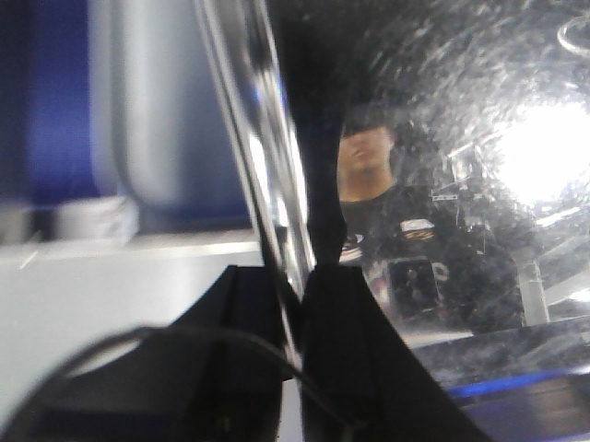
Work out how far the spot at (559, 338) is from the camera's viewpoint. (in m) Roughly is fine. 0.17
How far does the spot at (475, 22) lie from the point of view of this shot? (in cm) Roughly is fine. 15
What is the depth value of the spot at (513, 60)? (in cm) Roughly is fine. 15
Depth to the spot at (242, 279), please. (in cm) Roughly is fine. 10
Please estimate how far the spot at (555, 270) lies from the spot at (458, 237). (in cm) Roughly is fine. 4
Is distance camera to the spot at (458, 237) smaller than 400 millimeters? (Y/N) Y
